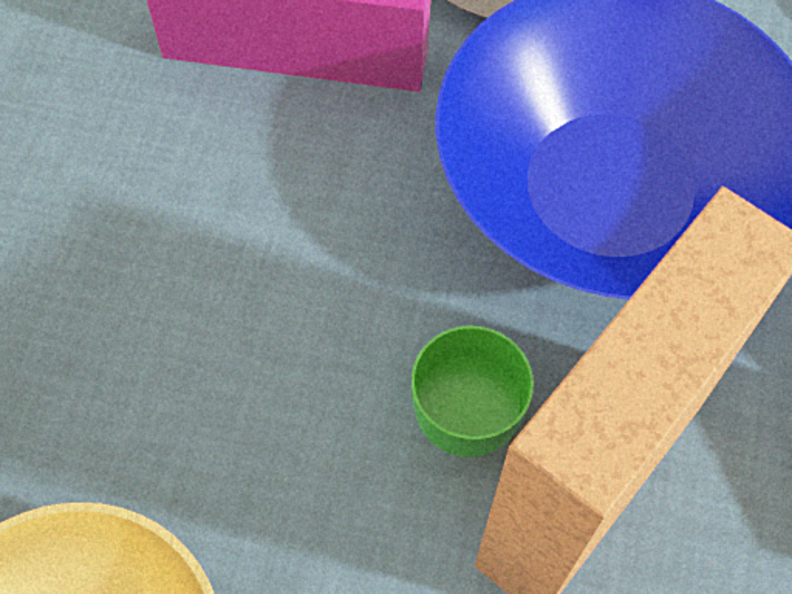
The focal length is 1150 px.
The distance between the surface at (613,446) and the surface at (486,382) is 18.2cm.
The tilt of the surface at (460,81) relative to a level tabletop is 56°.
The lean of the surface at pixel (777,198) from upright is 42°.
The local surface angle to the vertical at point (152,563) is 40°.
